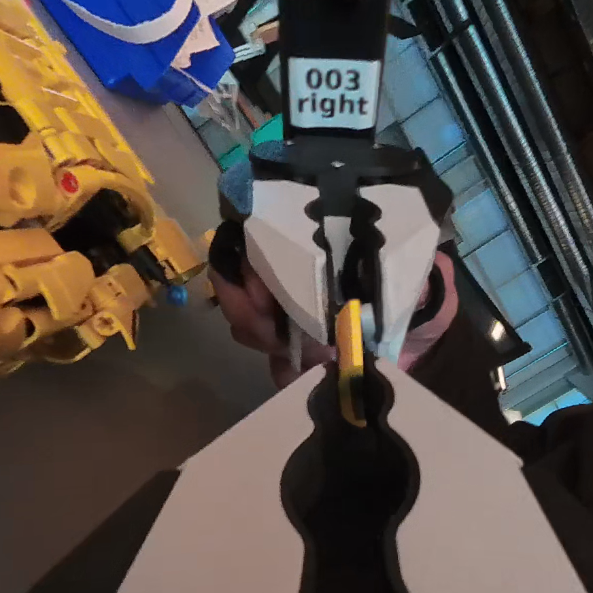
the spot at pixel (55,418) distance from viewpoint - 19 centimetres
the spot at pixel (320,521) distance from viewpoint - 29 centimetres
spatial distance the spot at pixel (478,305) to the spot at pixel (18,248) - 149 centimetres
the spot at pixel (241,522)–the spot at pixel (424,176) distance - 19 centimetres
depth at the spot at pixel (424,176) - 24 centimetres
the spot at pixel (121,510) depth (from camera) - 8 centimetres
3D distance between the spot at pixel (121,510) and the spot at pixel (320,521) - 23 centimetres
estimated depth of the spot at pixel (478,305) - 152 centimetres
